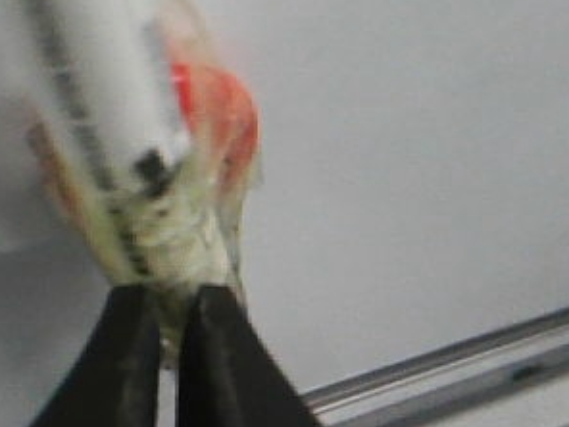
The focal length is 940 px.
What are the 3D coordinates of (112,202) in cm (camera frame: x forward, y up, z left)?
(11.1, 0.1, 2.0)

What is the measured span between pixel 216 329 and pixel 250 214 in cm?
6.3

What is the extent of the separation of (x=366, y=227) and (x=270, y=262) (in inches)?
0.77

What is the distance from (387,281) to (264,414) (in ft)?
0.375

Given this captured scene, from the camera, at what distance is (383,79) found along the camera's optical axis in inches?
6.03

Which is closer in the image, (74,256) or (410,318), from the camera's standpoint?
(74,256)

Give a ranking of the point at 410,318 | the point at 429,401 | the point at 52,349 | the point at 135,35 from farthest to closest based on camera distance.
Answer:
the point at 429,401 → the point at 410,318 → the point at 52,349 → the point at 135,35

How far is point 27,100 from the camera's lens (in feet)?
0.406

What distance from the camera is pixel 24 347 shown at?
0.533 feet

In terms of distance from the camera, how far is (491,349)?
24.0cm

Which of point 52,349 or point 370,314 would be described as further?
point 370,314

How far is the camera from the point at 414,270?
0.201 m

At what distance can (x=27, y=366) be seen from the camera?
16.7 cm

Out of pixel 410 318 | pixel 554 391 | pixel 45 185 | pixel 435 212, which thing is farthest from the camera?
pixel 554 391

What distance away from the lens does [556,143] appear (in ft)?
0.620

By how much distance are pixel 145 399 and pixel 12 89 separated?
0.052 meters

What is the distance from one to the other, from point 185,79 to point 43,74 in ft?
0.104

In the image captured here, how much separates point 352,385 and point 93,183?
4.99 inches

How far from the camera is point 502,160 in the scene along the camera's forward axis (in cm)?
18.5

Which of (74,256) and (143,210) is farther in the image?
(74,256)

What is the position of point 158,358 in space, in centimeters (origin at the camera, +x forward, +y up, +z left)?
(9.7, -1.4, 1.3)

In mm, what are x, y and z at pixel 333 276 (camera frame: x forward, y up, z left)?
(189, -12, -9)

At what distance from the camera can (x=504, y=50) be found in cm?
16.1
